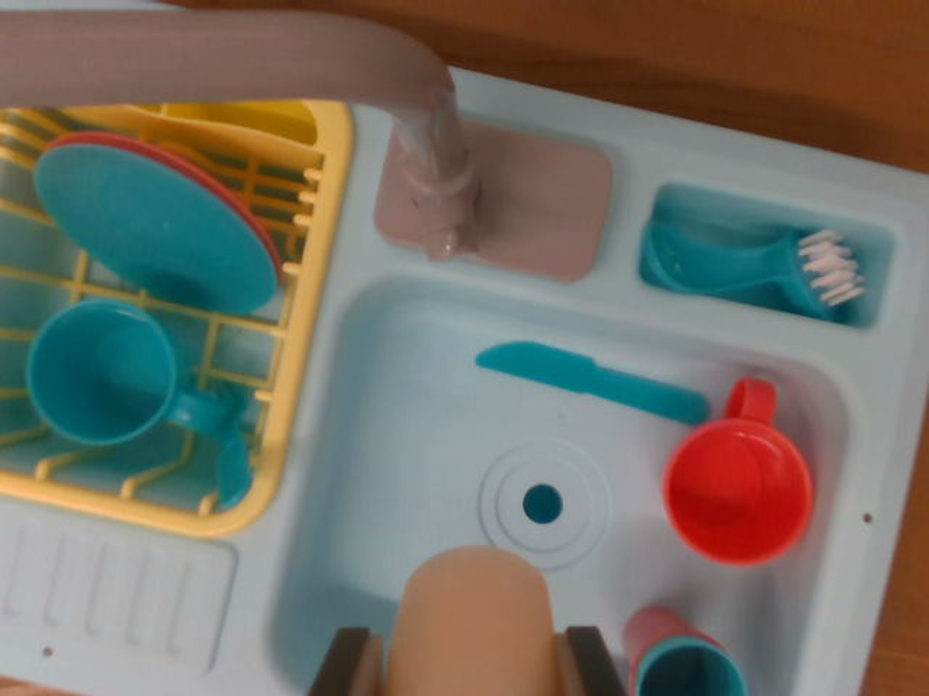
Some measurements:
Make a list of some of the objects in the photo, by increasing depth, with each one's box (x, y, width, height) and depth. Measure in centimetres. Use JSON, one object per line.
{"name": "red plate", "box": [46, 130, 236, 150], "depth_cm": 31.5}
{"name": "teal brush", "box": [643, 223, 222, 97], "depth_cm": 35.3}
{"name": "teal plate", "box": [35, 133, 245, 180], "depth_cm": 35.6}
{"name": "yellow dish rack", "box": [0, 102, 353, 434], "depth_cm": 36.4}
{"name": "red cup", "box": [623, 606, 125, 90], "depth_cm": 39.4}
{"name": "teal cup", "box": [26, 300, 225, 206], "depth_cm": 39.5}
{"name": "red cup", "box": [663, 378, 151, 188], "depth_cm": 39.6}
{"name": "teal toy knife", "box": [476, 342, 234, 83], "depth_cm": 40.2}
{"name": "toy sink", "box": [0, 71, 929, 625], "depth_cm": 40.5}

